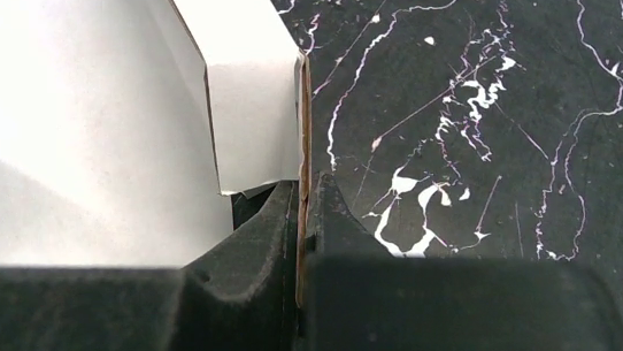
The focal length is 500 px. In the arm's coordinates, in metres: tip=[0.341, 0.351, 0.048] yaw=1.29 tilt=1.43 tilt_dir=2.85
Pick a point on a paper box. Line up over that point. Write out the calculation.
Paper box: pixel (90, 104)
Spot straight below the gripper: (306, 185)
Offset right in the picture ≈ -0.081 m
Offset up in the picture ≈ 0.042 m
Picture right, in the arm's axes = (cos(yaw), sin(yaw)) = (cos(1.29), sin(1.29)) = (0.277, 0.961)
Picture up, in the arm's axes = (-sin(yaw), cos(yaw)) = (-0.961, 0.277)
Move = offset right × picture right + offset up × picture up = -0.081 × (0.277, 0.961) + 0.042 × (-0.961, 0.277) = (-0.063, -0.066) m
New position = tip + move = (0.341, 0.351) + (-0.063, -0.066) = (0.278, 0.285) m
Distance to move = √((-0.063)² + (-0.066)²) = 0.091 m
Lined up already (within 0.02 m)? 0.091 ≥ 0.02, so no
